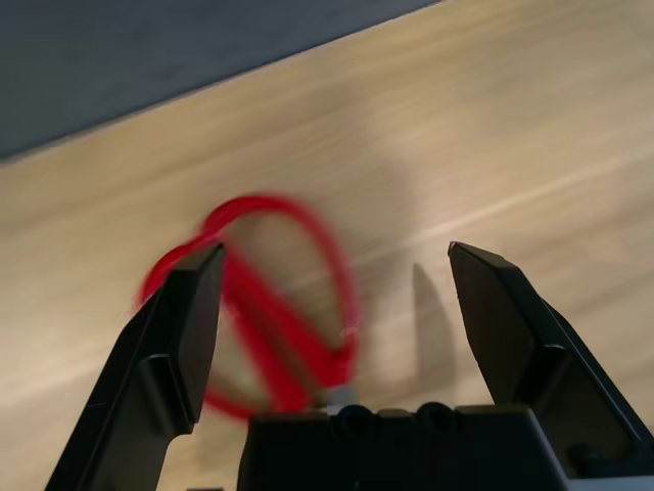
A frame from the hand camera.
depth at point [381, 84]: 160 mm
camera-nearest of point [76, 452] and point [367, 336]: point [76, 452]
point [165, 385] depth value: 82 mm
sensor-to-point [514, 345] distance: 91 mm
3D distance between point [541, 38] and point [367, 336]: 132 mm
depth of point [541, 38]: 153 mm
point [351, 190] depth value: 159 mm
